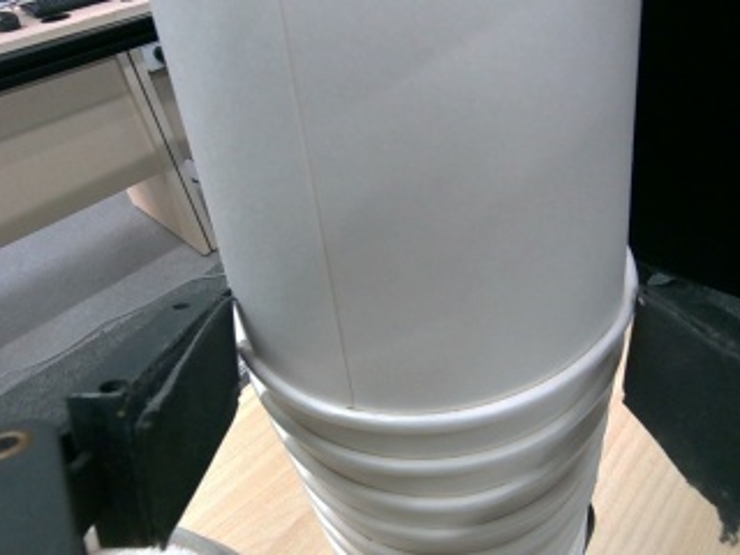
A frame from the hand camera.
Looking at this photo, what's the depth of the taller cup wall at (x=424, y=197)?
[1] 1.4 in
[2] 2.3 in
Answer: [2] 2.3 in
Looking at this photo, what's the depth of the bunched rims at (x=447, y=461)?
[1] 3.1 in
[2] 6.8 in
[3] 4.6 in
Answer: [1] 3.1 in
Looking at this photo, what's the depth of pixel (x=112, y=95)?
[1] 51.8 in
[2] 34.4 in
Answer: [1] 51.8 in
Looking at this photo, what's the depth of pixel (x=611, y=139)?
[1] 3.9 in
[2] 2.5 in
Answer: [2] 2.5 in
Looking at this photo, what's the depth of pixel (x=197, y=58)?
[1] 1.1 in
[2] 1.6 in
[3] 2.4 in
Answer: [3] 2.4 in
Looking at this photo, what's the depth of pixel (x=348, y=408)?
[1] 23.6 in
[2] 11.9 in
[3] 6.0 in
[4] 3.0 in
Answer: [4] 3.0 in
